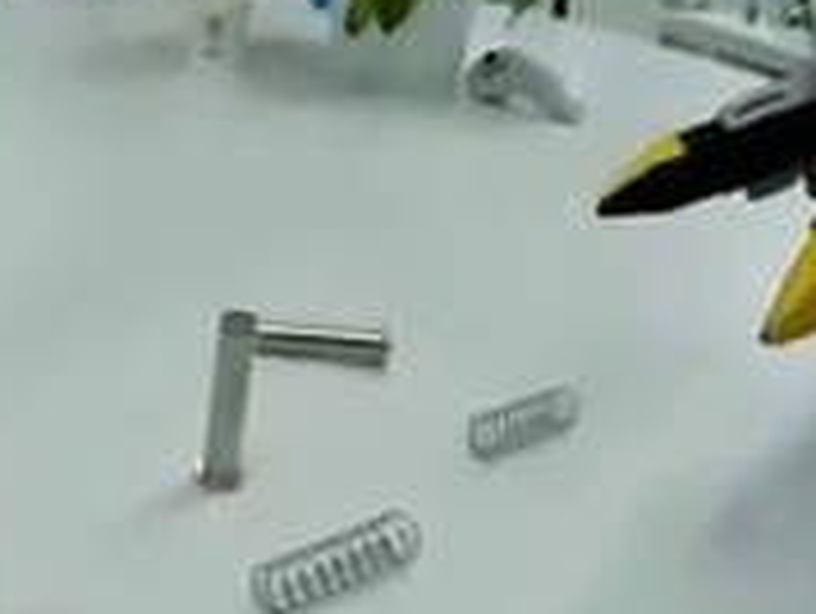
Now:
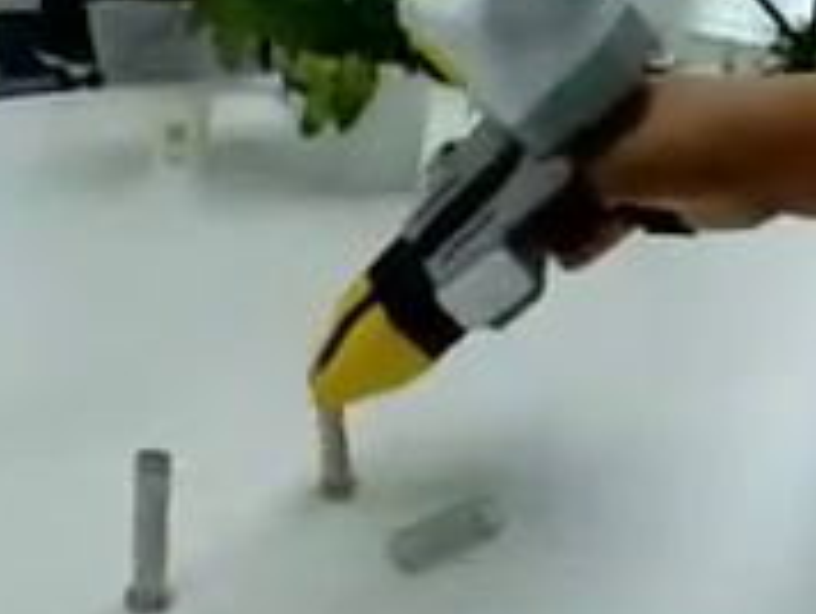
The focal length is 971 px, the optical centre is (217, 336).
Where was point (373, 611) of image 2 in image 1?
[453, 498]
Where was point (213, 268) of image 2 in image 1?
[259, 157]
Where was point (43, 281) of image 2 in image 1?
[86, 161]
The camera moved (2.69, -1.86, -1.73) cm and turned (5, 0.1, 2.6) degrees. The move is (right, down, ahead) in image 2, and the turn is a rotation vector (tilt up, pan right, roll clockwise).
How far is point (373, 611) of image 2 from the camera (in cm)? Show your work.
Same point in image 1: (453, 498)
Lens distortion: too large to triangulate
Estimated depth ≈ 32.7 cm
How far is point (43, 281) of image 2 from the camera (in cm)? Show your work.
Same point in image 1: (86, 161)
Lens distortion: small
With the camera's turn undone = (86, 161) rotated by (-5, -0.1, -2.6) degrees = (80, 253)
Parallax in x = 80 − 43 = 37 px
Pixels from centre = 80 − 217 = -137 px
Depth = (focal length × move right − pixels from centre × move ahead) / parallax = (971 × 2.69 − (-137) × (-1.73)) / 37 = (2611.99 − 237.01) / 37 = 2374.98 / 37 = 64.2 cm
